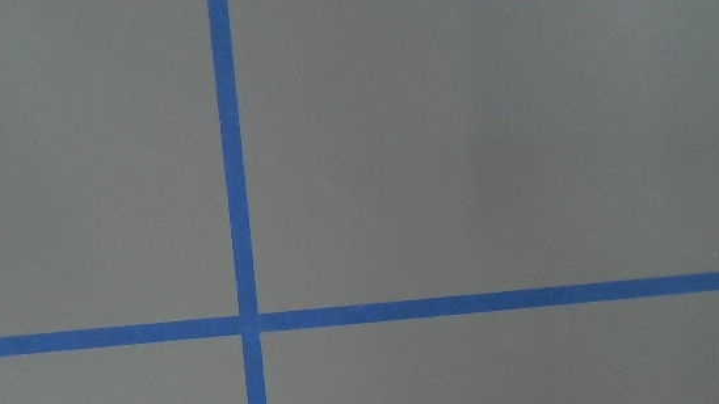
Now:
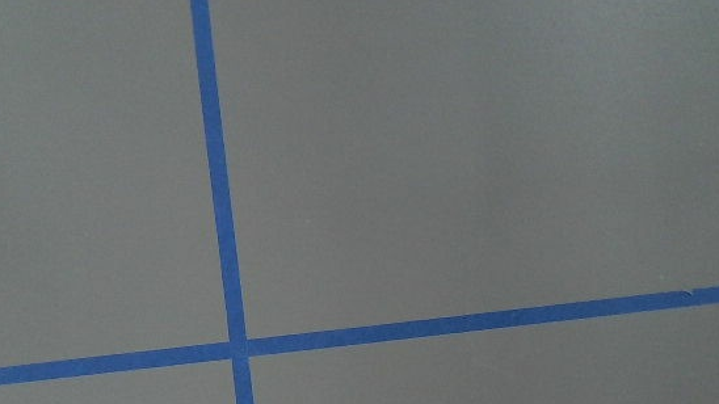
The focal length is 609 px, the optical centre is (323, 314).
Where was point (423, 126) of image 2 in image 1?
[458, 81]
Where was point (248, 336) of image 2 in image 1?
[260, 310]
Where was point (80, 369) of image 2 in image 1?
[77, 342]
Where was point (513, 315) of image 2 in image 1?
[550, 293]
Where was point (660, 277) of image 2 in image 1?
[712, 255]
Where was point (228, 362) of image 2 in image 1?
[238, 338]
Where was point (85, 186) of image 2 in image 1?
[83, 141]
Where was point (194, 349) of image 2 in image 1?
[201, 323]
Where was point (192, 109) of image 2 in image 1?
[202, 56]
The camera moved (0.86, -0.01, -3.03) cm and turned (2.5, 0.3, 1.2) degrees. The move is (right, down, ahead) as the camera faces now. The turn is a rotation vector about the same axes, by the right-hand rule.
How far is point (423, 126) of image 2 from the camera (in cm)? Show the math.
Same point in image 1: (458, 81)
Lens distortion: small
Without the rotation = (458, 81) rotated by (-2.5, -0.3, -1.2) degrees = (448, 109)
Disparity in x = 448 - 423 = 25 px
Pixels from centre = 448 - 323 = 125 px
Depth = (focal length × move right - pixels from centre × move ahead) / disparity = (609 × 0.86 - 125 × (-3.03)) / 25 = (523.74 - (-378.75)) / 25 = 902.49 / 25 = 36.1 cm
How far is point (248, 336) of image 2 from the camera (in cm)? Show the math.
Same point in image 1: (260, 310)
Lens distortion: small
Without the rotation = (260, 310) rotated by (-2.5, -0.3, -1.2) degrees = (257, 338)
Disparity in x = 257 - 248 = 9 px, too small to triangulate
Depth ≈ 35.7 cm
